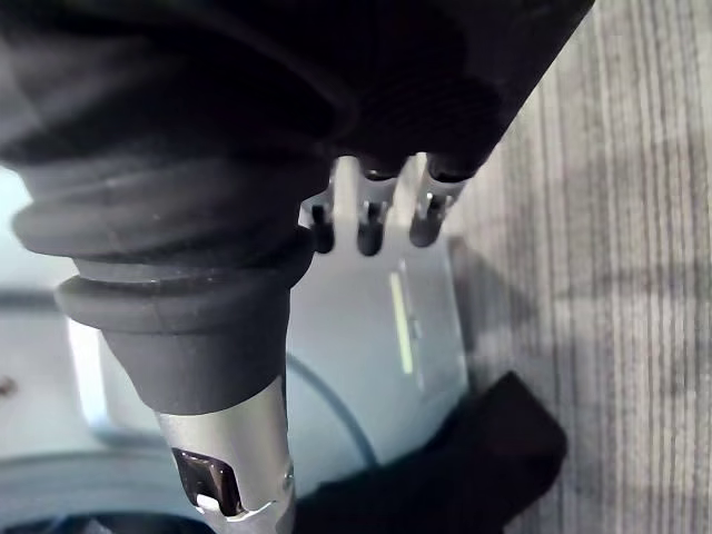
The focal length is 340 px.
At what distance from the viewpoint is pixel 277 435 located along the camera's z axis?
0.256 ft

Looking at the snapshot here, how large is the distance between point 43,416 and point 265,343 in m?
0.14

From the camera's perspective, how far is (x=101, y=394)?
0.500ft

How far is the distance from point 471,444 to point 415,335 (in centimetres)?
10.4

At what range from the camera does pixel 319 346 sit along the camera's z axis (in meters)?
0.24

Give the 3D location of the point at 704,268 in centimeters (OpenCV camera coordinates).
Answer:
(31.5, -1.3, 28.8)

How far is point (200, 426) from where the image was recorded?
0.212 feet

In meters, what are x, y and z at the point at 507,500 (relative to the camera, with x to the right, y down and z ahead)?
(0.138, 0.186, 0.286)

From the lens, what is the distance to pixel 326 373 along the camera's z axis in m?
0.24

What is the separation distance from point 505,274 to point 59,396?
1.369ft

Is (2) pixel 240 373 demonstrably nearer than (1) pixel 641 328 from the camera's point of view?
Yes

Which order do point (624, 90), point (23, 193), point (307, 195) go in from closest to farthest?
point (307, 195)
point (23, 193)
point (624, 90)

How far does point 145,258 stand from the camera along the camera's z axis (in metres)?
0.05

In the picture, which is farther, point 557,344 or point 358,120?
point 557,344

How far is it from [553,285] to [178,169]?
0.42 m

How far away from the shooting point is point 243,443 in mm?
71

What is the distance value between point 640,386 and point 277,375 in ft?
1.35

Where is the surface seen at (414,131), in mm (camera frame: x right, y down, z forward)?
(14, -32, 70)

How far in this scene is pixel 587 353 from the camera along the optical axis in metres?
0.36

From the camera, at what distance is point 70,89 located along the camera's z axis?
3.4cm

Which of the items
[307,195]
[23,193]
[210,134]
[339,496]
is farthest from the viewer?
[339,496]

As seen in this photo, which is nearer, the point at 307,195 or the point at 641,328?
the point at 307,195

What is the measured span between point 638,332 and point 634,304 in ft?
0.09
